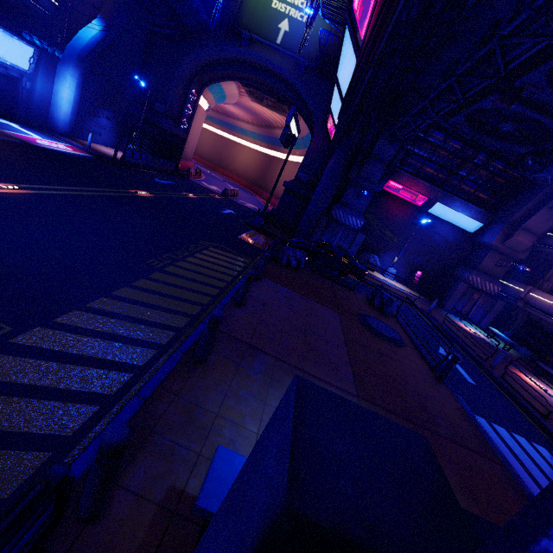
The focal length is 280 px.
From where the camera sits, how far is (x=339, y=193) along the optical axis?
24.9m

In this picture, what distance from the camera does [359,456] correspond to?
1.08 m

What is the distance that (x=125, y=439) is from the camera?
2.35 m

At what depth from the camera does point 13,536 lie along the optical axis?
4.99 ft

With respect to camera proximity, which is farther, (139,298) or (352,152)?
(352,152)

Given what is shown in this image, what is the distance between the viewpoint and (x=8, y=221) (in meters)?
7.03

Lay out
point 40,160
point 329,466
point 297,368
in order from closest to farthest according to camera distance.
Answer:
1. point 329,466
2. point 297,368
3. point 40,160

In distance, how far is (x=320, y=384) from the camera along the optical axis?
20.4 ft

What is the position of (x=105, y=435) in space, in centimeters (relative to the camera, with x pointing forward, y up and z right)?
(231, -133, -143)

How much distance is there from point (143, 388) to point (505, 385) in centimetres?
1461

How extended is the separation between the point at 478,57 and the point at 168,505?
13.3 metres

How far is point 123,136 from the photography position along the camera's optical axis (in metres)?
25.5

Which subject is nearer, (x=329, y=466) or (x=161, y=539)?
(x=329, y=466)

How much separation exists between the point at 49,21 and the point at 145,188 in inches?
769

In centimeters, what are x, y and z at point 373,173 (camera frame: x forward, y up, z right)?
(2167, 809, 762)

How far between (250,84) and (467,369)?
30951mm

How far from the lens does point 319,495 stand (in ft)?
2.83

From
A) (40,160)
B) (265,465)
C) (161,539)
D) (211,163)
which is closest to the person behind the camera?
(265,465)

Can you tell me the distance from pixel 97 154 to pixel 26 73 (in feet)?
19.9

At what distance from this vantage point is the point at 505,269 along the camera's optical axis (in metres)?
23.0

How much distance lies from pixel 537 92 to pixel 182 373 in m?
17.3

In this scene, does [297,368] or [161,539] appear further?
[297,368]

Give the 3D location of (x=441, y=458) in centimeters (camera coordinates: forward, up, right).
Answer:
(571, -375, 342)
